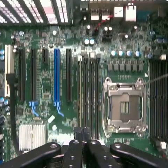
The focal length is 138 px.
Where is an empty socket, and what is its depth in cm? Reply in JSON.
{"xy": [125, 106], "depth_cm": 23.6}
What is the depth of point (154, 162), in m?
0.081
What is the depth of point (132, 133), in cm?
23.7
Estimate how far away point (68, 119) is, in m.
0.239
